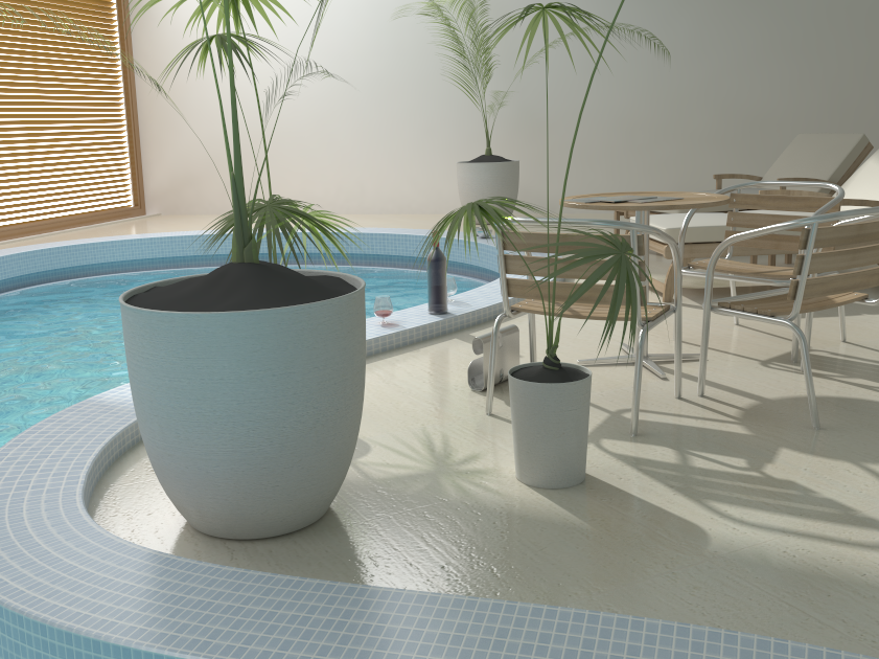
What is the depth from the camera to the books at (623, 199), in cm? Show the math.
Edge pixels: (590, 200), (658, 199)
Actual size across the line of sight ~ 28.2 cm
Size in pixels = sqrt((658 - 590)**2 + (200 - 199)**2) = 68 px
Focal length ~ 930 px
Depth = focal length * actual size / size in pixels = 930 * 28.2 / 68 = 385.7 cm
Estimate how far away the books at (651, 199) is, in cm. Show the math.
Edge pixels: (625, 201), (682, 198)
Actual size across the line of sight ~ 23.8 cm
Size in pixels = sqrt((682 - 625)**2 + (201 - 198)**2) = 57 px
Depth = focal length * actual size / size in pixels = 930 * 23.8 / 57 = 388.3 cm
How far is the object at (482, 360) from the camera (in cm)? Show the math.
Edge pixels: (484, 330), (484, 390)
Actual size across the line of sight ~ 25.0 cm
Size in pixels = 390 - 330 = 60 px
Depth = focal length * actual size / size in pixels = 930 * 25.0 / 60 = 387.5 cm
